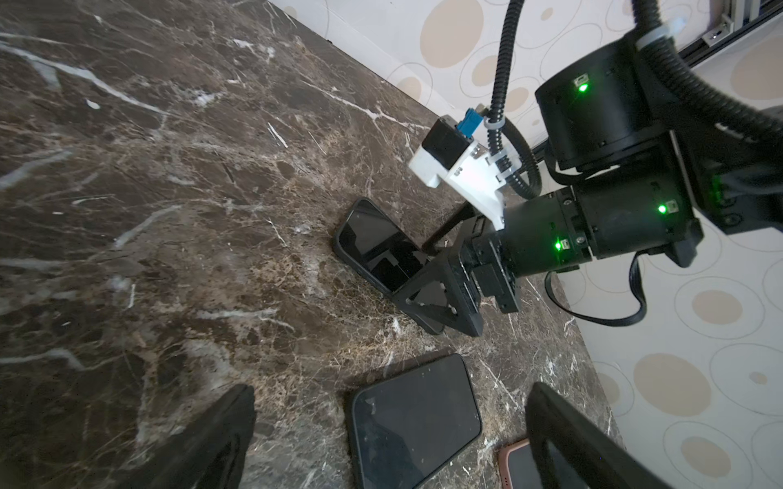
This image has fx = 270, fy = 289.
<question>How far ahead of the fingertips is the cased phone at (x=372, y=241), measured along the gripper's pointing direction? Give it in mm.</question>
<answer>~187mm</answer>
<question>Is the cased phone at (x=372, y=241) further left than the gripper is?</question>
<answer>Yes</answer>
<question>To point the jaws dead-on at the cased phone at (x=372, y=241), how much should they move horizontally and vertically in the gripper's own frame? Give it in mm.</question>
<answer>Left by 13mm, down by 34mm</answer>
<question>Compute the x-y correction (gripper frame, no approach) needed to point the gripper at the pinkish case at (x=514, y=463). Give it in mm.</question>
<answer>Right by 134mm, down by 230mm</answer>
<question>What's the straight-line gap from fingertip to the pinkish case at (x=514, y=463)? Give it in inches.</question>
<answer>~11.1in</answer>
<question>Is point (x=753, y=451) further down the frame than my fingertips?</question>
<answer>Yes</answer>
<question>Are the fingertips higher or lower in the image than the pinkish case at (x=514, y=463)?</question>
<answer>Higher</answer>
